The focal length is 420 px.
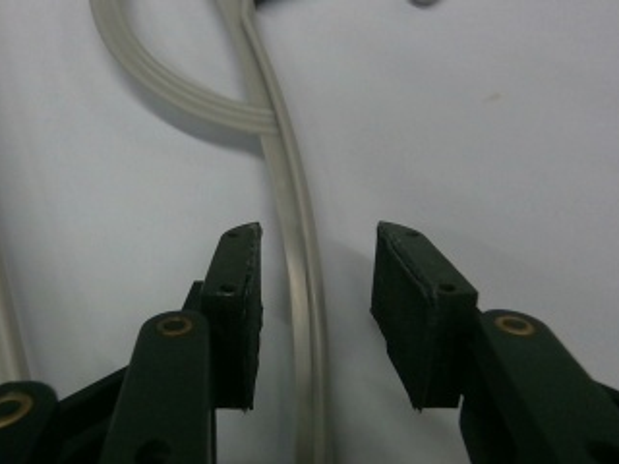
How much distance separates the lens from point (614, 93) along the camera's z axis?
138mm

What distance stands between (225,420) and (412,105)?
0.347ft

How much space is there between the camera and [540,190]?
127 millimetres

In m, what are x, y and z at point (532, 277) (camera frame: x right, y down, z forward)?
(0.060, 0.012, 0.118)

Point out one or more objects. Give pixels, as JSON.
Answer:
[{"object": "hanger", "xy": [300, 252]}]

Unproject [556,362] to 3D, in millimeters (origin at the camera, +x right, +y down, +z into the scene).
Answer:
(35, 18, 61)

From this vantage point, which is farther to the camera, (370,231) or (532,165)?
(532,165)

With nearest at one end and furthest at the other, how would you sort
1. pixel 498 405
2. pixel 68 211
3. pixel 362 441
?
pixel 498 405 → pixel 362 441 → pixel 68 211

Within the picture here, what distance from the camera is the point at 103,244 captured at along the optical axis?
0.352ft

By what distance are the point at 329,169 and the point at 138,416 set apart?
8.6cm

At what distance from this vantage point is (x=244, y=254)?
0.270ft

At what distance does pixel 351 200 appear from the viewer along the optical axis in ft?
0.36

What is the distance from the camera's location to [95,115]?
12.5 cm

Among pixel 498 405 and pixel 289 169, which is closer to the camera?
pixel 498 405

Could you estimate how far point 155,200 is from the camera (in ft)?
0.37

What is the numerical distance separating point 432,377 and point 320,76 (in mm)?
102

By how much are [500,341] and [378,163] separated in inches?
2.92

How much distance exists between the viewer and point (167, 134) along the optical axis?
0.12m
